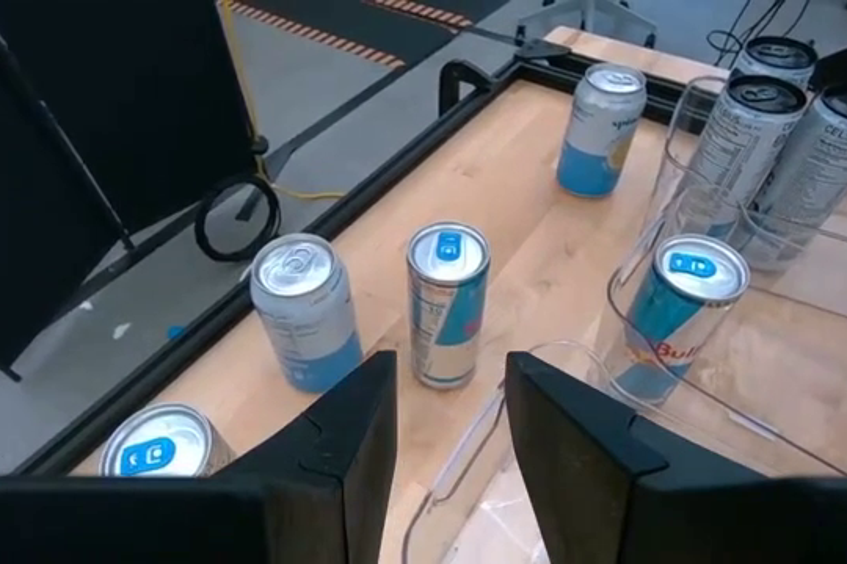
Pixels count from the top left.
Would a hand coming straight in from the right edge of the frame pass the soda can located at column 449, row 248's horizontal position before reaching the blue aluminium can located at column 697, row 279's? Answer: no
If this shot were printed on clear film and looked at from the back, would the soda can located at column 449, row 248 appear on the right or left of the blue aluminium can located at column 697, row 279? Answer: right
